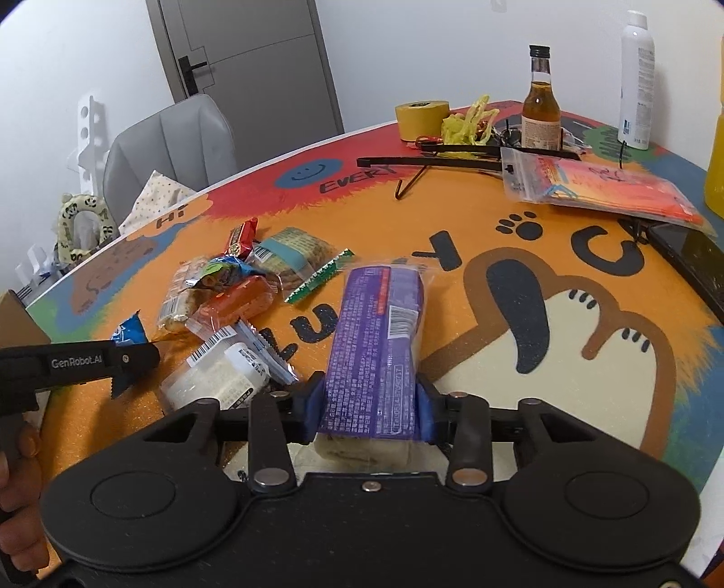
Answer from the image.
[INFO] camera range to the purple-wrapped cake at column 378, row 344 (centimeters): 14.0
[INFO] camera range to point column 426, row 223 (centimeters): 27.8
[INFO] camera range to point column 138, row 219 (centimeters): 80.6
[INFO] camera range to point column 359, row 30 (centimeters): 111.4
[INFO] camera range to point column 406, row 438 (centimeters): 11.0
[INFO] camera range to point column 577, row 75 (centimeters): 48.1
